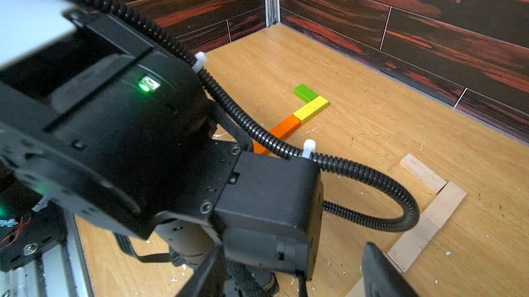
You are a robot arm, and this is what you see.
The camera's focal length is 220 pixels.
how far away is the yellow-orange block @ [288, 127] from the camera in this shot
[m] A rough figure will do. Leave out the unit.
0.48
The yellow-green block @ [319, 104]: still ahead of the fingertips after they advance 0.22 meters in the direction they face?
yes
Exercise: find the lateral displacement from the fingertips to the yellow-green block @ [319, 104]. [m] A rough figure will do. Leave out the unit. Positive means left.
-0.07
